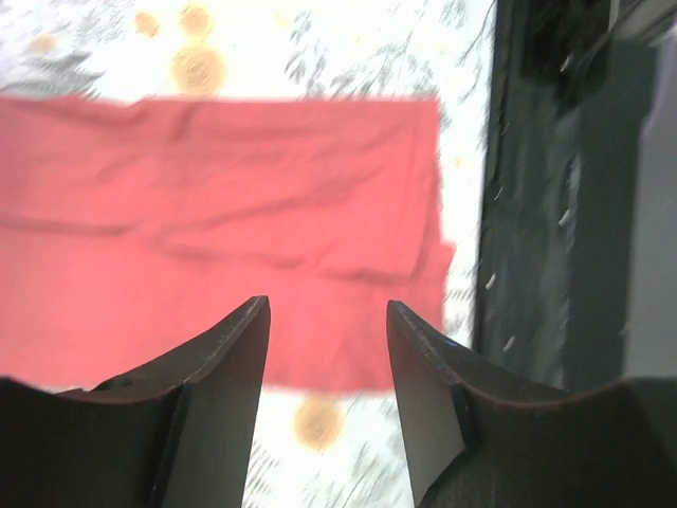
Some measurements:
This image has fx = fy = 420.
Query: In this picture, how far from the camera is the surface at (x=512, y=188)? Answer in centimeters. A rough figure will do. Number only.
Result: 34
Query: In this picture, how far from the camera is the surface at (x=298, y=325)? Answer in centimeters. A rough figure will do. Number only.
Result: 32
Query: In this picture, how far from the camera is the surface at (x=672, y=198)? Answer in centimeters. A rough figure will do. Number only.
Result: 34
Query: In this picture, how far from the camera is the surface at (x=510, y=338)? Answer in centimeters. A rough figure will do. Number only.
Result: 33
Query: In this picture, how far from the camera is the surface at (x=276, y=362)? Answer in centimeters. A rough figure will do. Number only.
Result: 31
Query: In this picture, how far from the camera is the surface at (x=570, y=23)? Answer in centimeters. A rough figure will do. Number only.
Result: 34
